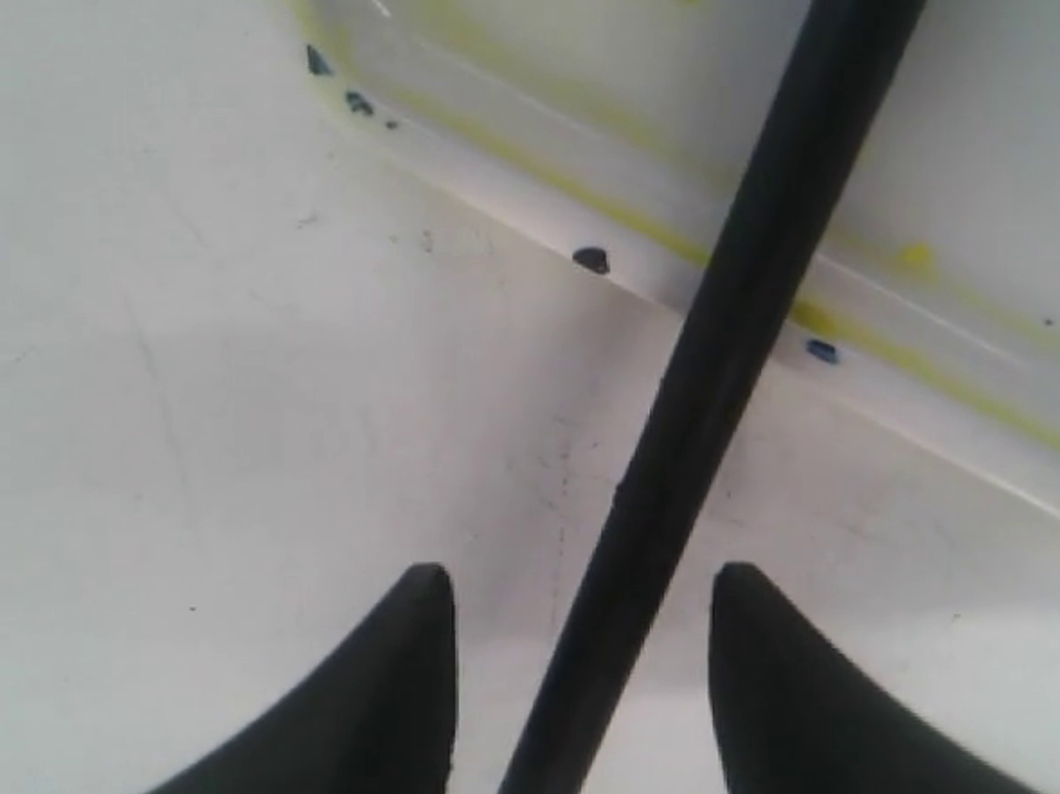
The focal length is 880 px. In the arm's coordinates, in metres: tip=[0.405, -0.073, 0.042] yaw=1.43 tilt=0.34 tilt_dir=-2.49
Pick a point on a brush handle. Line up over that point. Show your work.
Brush handle: at (717, 359)
Spot straight below the gripper: (582, 627)
Error right in the picture ~ 0.017 m
Error up in the picture ~ 0.037 m
Picture right, in the arm's axes = (cos(yaw), sin(yaw)) = (cos(1.43), sin(1.43)) = (0.140, 0.990)
Picture up, in the arm's axes = (-sin(yaw), cos(yaw)) = (-0.990, 0.140)
Move = error right * picture right + error up * picture up = 0.017 * (0.140, 0.990) + 0.037 * (-0.990, 0.140) = (-0.034, 0.022) m
Target = tip + move = (0.405, -0.073) + (-0.034, 0.022) = (0.371, -0.051) m
Distance to move = sqrt((-0.034)**2 + 0.022**2) = 0.040 m
Lined up already (within 0.02 m)? 0.040 >= 0.02, so no
